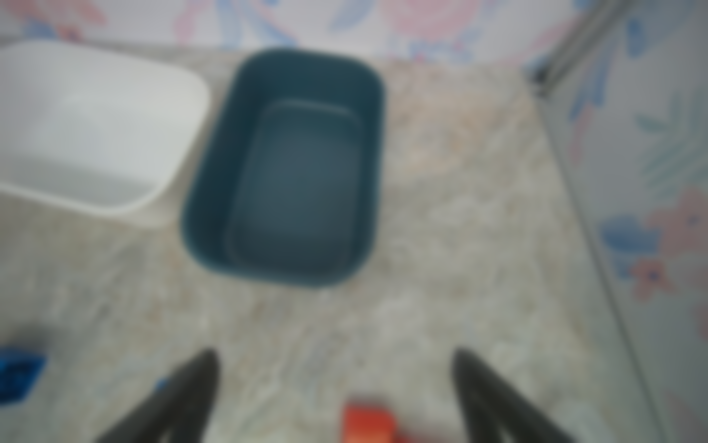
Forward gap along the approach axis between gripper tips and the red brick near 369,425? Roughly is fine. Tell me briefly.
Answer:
Around 5 cm forward.
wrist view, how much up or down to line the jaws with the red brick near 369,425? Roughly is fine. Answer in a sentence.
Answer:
The red brick near 369,425 is 14 cm down.
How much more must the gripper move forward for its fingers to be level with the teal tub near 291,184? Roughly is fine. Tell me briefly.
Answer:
Close to 22 cm.
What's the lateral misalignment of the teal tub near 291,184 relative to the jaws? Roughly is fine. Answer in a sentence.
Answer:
That's 5 cm left.
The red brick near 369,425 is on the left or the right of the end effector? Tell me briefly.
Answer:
Right.
